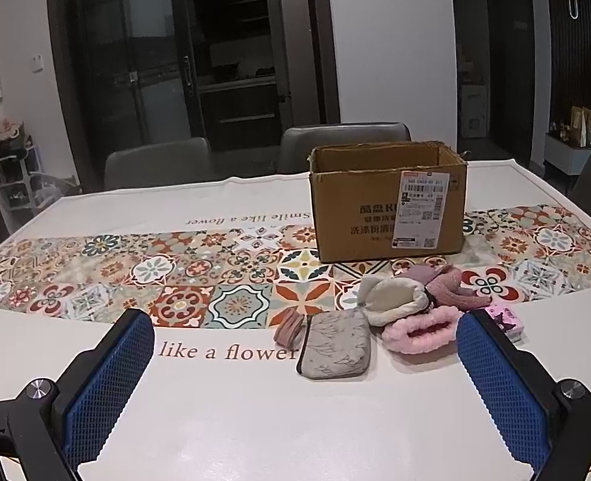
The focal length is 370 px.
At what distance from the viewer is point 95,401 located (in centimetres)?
7.6

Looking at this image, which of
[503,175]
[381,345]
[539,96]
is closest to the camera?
[381,345]

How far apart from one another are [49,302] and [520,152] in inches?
138.44

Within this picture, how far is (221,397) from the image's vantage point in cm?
37.6

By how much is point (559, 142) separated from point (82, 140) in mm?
3201

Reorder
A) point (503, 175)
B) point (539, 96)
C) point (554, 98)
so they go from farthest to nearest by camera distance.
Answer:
1. point (539, 96)
2. point (554, 98)
3. point (503, 175)

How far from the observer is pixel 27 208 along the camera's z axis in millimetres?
1799

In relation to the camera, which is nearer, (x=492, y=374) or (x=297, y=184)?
(x=492, y=374)

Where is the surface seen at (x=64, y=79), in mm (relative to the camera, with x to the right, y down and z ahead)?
(-1346, -892, 1663)

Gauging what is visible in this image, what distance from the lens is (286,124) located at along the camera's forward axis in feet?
6.46

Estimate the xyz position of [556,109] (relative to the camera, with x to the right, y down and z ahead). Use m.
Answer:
(2.004, -0.955, 2.156)

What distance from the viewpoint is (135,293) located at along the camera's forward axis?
22.16 inches

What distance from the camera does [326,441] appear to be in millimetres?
316

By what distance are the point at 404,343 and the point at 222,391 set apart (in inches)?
8.09

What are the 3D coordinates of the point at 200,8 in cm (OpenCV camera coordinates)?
(-102.4, -239.8, 320.0)

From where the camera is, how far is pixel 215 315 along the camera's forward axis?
0.50 m

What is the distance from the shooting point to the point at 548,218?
60.4cm

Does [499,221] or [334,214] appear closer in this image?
[334,214]

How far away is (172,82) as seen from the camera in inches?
68.71

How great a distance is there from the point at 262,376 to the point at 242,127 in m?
3.46

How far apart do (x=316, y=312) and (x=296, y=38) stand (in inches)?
62.43

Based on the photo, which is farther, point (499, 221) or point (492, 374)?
point (499, 221)

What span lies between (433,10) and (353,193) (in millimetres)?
1409
